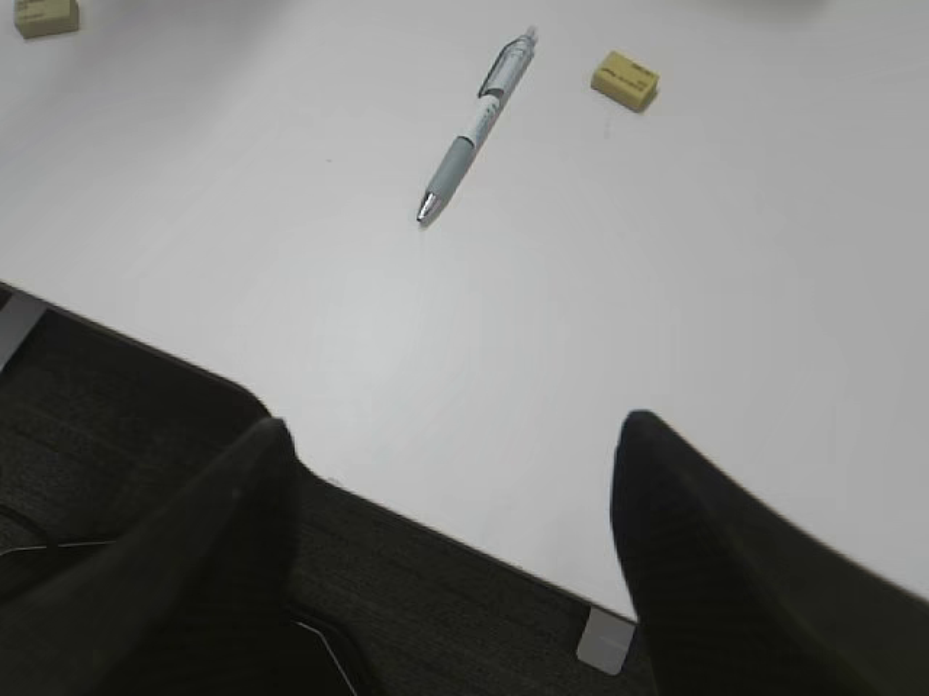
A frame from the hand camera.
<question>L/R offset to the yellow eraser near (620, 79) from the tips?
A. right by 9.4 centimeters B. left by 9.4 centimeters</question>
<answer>A.</answer>
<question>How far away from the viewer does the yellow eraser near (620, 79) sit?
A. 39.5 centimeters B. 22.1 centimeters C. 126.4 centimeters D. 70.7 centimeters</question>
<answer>A.</answer>
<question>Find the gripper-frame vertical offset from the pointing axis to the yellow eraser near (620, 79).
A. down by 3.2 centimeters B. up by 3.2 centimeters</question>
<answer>B.</answer>
